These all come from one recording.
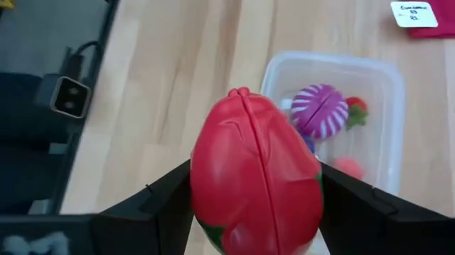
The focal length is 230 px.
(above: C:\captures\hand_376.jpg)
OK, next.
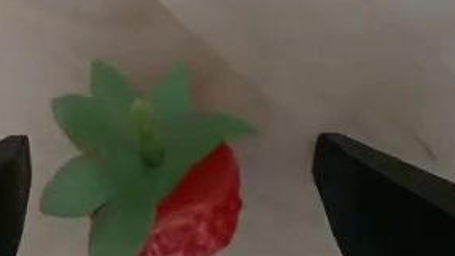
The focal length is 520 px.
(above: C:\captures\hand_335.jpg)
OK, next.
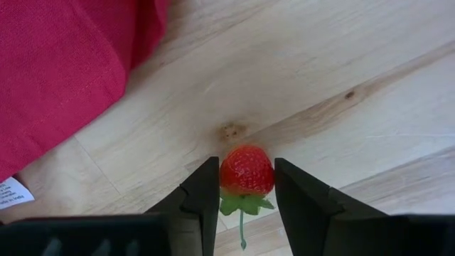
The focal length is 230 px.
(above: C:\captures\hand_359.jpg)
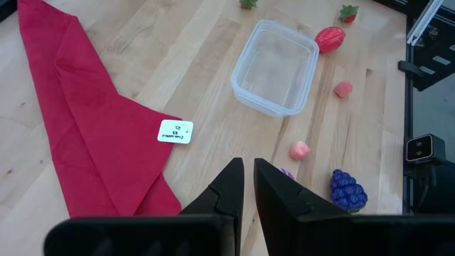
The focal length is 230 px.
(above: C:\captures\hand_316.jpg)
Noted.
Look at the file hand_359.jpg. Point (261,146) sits 11 centimetres from the camera.
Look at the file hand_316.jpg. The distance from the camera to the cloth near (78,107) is 32 centimetres.
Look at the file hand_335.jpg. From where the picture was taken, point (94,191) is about 9 centimetres away.
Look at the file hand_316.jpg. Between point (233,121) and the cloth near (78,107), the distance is 23 centimetres.
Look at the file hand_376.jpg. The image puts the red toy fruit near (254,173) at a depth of 7 centimetres.
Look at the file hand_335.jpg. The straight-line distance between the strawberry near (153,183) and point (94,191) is 1 centimetre.
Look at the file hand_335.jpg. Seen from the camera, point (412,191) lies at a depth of 8 centimetres.
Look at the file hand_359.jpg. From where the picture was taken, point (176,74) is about 10 centimetres away.
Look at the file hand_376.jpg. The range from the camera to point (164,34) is 31 centimetres.
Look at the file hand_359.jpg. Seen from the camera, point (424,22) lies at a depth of 9 centimetres.
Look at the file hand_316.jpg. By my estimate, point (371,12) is 58 centimetres from the camera.
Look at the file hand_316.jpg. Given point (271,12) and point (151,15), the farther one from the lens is point (271,12).
